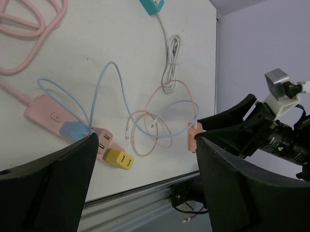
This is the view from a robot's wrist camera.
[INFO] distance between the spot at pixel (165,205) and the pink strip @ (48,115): 424 millimetres
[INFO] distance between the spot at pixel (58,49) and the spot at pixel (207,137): 307 millimetres
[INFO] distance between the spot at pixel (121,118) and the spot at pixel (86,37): 186 millimetres
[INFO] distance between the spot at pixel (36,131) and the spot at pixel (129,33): 302 millimetres
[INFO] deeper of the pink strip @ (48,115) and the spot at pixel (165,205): the spot at pixel (165,205)
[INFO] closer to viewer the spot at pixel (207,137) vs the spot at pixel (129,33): the spot at pixel (207,137)
